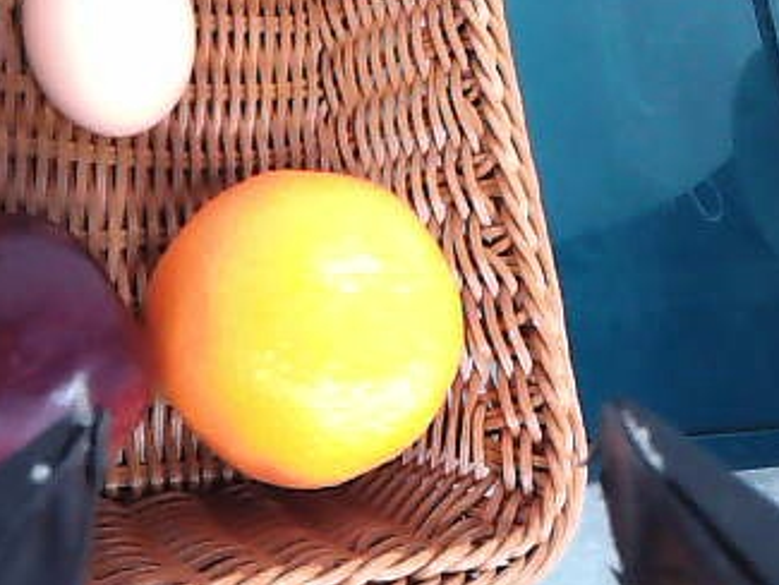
In a horizontally flipped copy of this image, which side of the orange fruit at (303, 298) would the egg at (106, 20) be on, left or right?
Right
In a 1x2 grid whose cells are indexed by decreasing x, which cell contains the egg at (106, 20), column 0 or column 1?
Column 1
If the image is read out row by row starting from the top, is the egg at (106, 20) reached before the orange fruit at (303, 298)?
Yes
